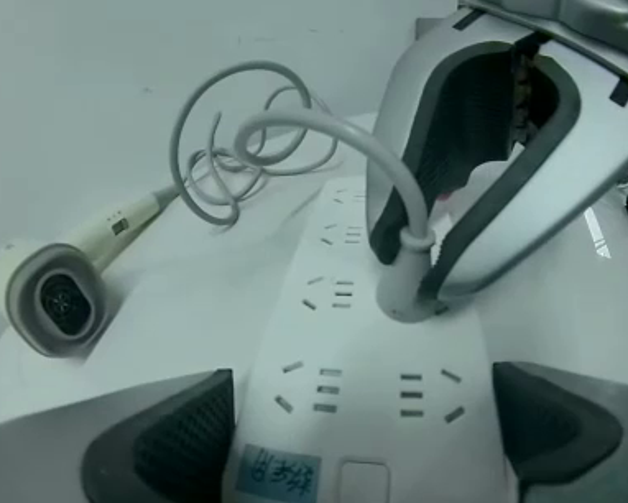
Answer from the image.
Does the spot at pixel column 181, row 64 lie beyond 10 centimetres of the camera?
yes
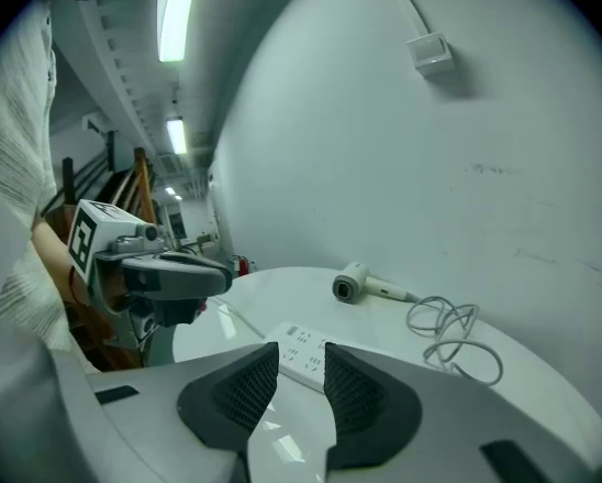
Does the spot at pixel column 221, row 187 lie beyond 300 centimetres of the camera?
no
